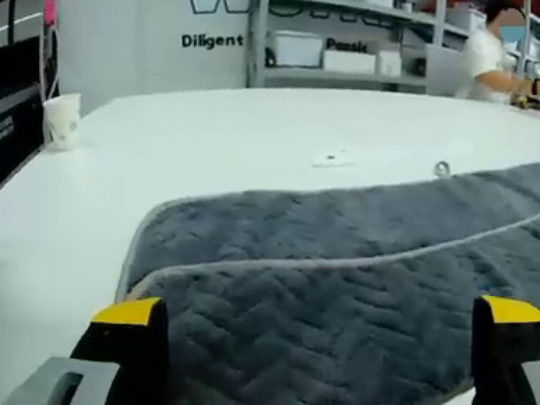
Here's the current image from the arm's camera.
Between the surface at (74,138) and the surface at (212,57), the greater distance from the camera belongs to the surface at (212,57).
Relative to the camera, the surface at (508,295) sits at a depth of 0.154 m.
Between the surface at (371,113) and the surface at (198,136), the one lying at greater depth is the surface at (371,113).
